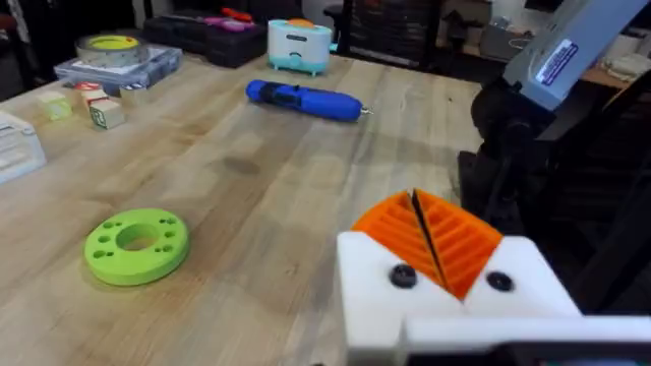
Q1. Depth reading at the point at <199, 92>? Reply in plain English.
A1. The point at <199, 92> appears at a camera distance of 0.677m.

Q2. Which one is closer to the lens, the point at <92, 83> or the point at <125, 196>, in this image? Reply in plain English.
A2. Comparing the point at <92, 83> and the point at <125, 196>, the smaller distance from the camera belongs to the point at <125, 196>.

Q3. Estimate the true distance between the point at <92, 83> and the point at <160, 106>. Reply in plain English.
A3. The actual distance between the point at <92, 83> and the point at <160, 106> is close to 0.102m.

